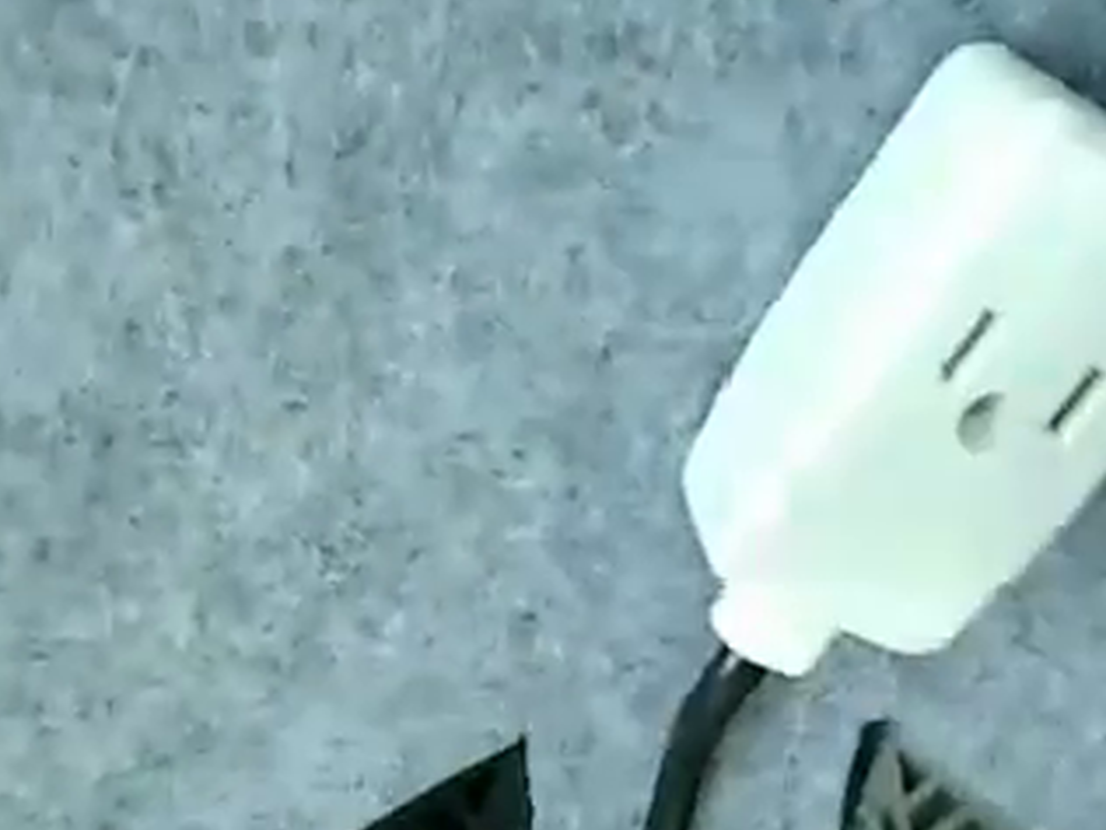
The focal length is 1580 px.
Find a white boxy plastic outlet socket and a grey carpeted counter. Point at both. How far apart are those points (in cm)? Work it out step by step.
White boxy plastic outlet socket: pixel (967, 372), depth ≈ 13.1 cm
Grey carpeted counter: pixel (26, 267), depth ≈ 13.3 cm
Gap in the image plane ≈ 7.9 cm
Depth gap = 13.3 − 13.1 = 0.2 cm
Total distance = √(gap in the image plane² + depth gap²) = √(7.9² + 0.2²) = 7.9 cm
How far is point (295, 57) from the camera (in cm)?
12.7
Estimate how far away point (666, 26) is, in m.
0.131
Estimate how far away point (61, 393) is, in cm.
13.9
